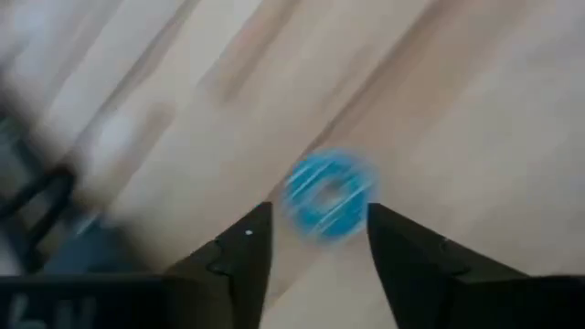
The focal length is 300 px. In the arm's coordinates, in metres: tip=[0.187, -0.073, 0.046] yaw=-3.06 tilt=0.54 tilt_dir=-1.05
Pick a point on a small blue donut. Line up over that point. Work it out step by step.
Small blue donut: pixel (326, 194)
Spot straight below the gripper: (337, 215)
Gap right in the image ≈ -0.005 m
Gap up in the image ≈ 0.011 m
Image right, in the arm's axes = (cos(yaw), sin(yaw)) = (cos(-3.06), sin(-3.06)) = (-0.997, -0.082)
Image up, in the arm's axes = (-sin(yaw), cos(yaw)) = (0.082, -0.997)
Move = gap right * image right + gap up * image up = -0.005 * (-0.997, -0.082) + 0.011 * (0.082, -0.997) = (0.006, -0.011) m
Goal = tip + move = (0.187, -0.073) + (0.006, -0.011) = (0.193, -0.084) m
Length of the move = sqrt(0.006^2 + (-0.011)^2) = 0.013 m
Lined up to begin with (within 0.02 m)? 0.013 < 0.02, so yes
